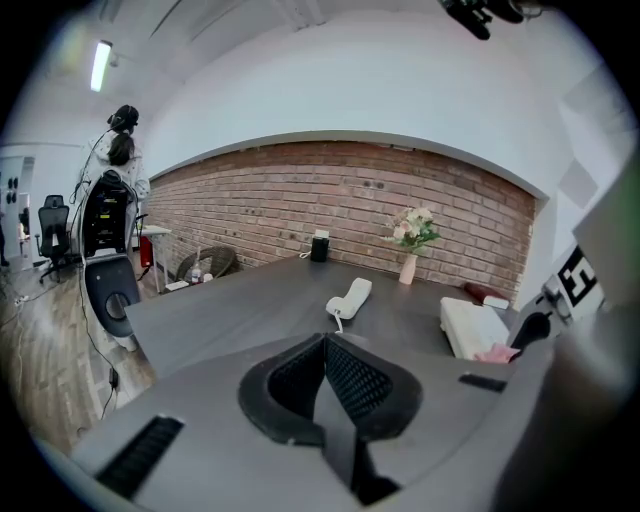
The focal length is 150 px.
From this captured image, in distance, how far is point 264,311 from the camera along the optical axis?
27.2cm

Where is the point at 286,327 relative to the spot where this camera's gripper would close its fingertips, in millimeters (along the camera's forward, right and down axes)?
(130, -70, 68)

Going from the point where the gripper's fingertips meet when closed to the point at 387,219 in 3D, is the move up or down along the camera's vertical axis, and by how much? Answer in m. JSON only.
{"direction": "up", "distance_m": 0.246}

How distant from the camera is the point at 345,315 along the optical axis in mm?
248

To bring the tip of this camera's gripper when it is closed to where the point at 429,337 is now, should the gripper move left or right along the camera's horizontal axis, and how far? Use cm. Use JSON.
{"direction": "right", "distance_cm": 21.0}

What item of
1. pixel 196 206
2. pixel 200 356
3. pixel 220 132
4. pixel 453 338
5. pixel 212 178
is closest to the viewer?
pixel 200 356

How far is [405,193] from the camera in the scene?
686mm

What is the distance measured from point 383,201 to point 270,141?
2.540ft

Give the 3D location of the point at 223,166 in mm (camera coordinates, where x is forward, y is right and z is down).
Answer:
(1002, -819, -746)

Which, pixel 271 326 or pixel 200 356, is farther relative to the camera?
pixel 271 326

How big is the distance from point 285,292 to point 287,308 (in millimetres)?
74

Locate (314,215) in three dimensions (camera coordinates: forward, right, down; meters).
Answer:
(0.842, -0.047, -0.236)

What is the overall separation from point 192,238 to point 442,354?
1856 mm

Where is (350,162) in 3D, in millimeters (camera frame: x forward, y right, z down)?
(741, 153, -518)

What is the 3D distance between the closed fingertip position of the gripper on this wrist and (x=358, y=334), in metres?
0.173

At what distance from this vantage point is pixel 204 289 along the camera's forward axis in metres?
0.289

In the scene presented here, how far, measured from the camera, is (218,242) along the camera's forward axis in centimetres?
109.9

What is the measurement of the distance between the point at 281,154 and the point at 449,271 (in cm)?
121.6

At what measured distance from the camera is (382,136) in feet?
1.909

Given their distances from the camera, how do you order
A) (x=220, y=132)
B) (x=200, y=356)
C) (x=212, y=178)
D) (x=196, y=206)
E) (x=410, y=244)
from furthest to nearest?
(x=196, y=206)
(x=212, y=178)
(x=220, y=132)
(x=410, y=244)
(x=200, y=356)

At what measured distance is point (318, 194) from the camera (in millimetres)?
819

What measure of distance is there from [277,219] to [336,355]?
927 mm

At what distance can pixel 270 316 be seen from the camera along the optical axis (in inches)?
10.28

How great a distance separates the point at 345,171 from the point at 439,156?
528mm

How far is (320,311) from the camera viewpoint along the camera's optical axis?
1.013 feet

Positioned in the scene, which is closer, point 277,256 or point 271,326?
point 271,326

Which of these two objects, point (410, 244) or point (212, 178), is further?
point (212, 178)
